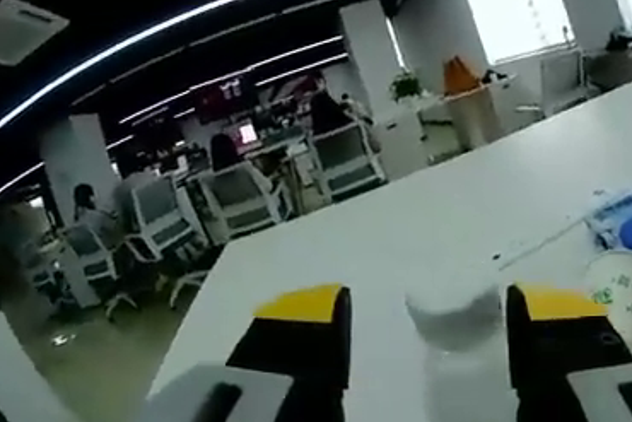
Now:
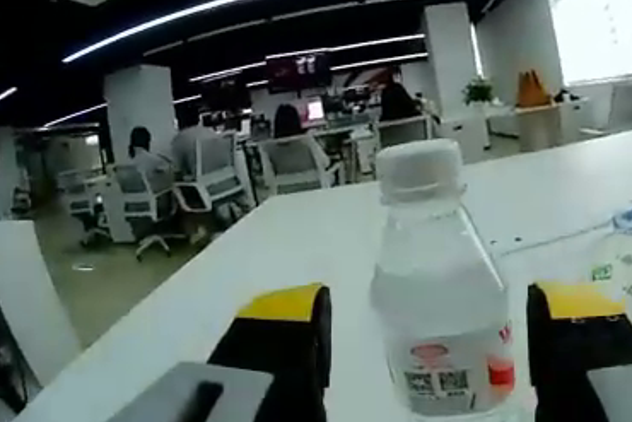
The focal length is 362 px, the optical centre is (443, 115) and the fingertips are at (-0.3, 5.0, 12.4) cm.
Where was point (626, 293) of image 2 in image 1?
[629, 311]
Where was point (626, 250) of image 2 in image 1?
[619, 270]
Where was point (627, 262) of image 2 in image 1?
[624, 283]
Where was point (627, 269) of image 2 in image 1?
[625, 289]
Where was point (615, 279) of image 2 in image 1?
[617, 301]
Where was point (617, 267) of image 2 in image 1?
[616, 290]
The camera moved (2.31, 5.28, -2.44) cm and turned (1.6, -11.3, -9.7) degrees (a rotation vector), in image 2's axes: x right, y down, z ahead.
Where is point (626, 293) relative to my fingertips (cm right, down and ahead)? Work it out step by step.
Match in image 1: (629, 311)
Lens distortion: too large to triangulate
Estimated depth ~ 20.2 cm
Right of the camera ~ 12.5 cm
Down from the camera ~ 12.1 cm
Offset = (right, down, depth) - fingertips = (12.5, 12.1, 20.2) - (-0.3, 5.0, 12.4) = (12.8, 7.1, 7.8) cm
Between the fingers? no
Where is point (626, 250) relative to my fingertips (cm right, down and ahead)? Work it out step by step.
Match in image 1: (619, 270)
Lens distortion: too large to triangulate
Estimated depth ~ 23.5 cm
Right of the camera ~ 13.9 cm
Down from the camera ~ 10.2 cm
Offset = (right, down, depth) - fingertips = (13.9, 10.2, 23.5) - (-0.3, 5.0, 12.4) = (14.2, 5.2, 11.1) cm
Between the fingers? no
